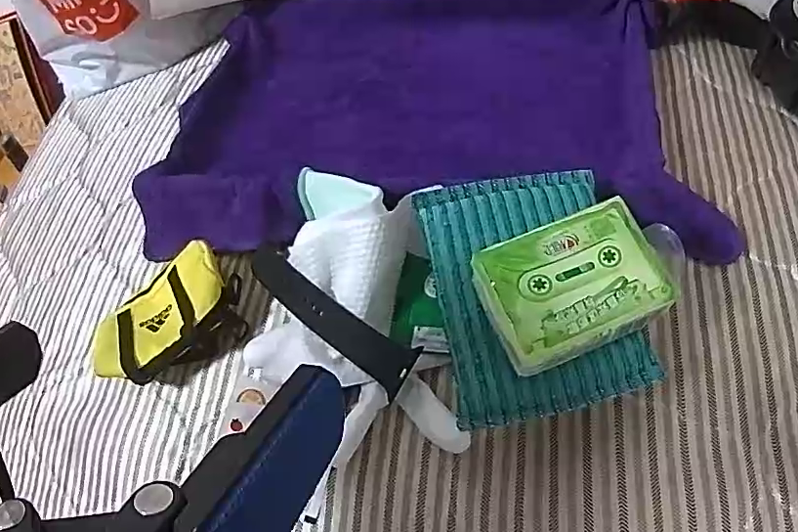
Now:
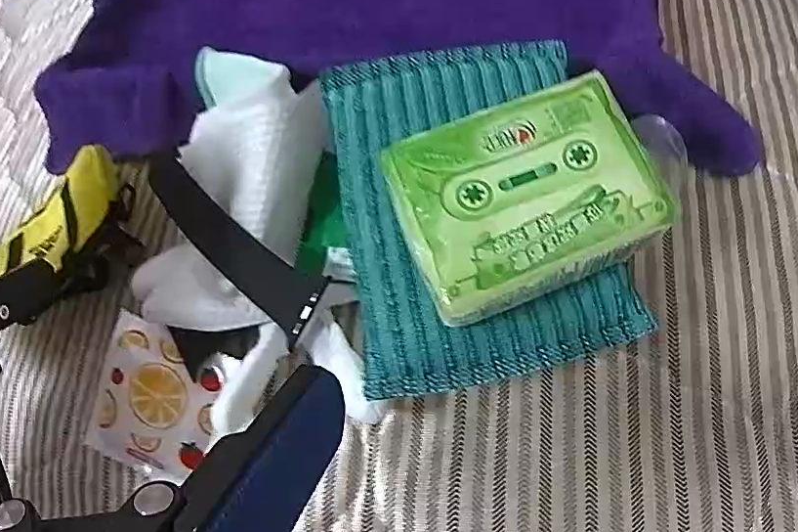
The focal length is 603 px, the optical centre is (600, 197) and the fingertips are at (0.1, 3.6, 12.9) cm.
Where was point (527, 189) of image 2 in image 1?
[575, 280]
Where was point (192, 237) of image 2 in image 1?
[303, 318]
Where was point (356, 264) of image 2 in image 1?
[448, 335]
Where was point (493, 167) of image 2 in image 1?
[552, 266]
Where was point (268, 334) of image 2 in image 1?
[370, 392]
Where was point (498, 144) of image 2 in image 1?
[554, 250]
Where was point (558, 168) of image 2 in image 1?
[595, 265]
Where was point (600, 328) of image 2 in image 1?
[625, 376]
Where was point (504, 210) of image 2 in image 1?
[560, 295]
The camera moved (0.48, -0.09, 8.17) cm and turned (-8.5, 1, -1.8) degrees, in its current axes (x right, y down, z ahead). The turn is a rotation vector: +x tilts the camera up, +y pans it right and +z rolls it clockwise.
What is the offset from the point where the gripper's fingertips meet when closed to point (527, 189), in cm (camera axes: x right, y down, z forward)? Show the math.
Same point in image 1: (575, 280)
Lens distortion: small
Without the rotation = (575, 280) rotated by (8.5, -1, 1.8) degrees = (564, 189)
Parallax in x = 564 − 527 = 37 px
Pixels from centre = 564 − 600 = -36 px
Depth = (focal length × move right − pixels from centre × move ahead) ÷ parallax = (603 × 0.48 − (-36) × 8.17) ÷ 37 = (289.44 − (-294.12)) ÷ 37 = 583.56 ÷ 37 = 15.8 cm
Right of the camera = (x − centre x) × depth ÷ focal length = (527 − 600) × 15.8 ÷ 603 = -1.9 cm
Down from the camera = (y − centre y) × depth ÷ focal length = (189 − 197) × 15.8 ÷ 603 = -0.2 cm
Offset = (right, down, depth) − fingertips = (-1.9, -0.2, 15.8) − (0.1, 3.6, 12.9) = (-2.0, -3.8, 2.9) cm
If I closed now, would that point be between the fingertips? no
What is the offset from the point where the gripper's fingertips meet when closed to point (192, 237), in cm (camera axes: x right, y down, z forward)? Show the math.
Same point in image 1: (303, 318)
Lens distortion: too large to triangulate
Estimated depth ≈ 20.8 cm
Right of the camera ≈ -16.9 cm
Down from the camera ≈ 1.6 cm
Offset = (right, down, depth) − fingertips = (-16.9, 1.6, 20.8) − (0.1, 3.6, 12.9) = (-17.0, -2.0, 7.9) cm
If I closed now, would that point be between the fingertips? no
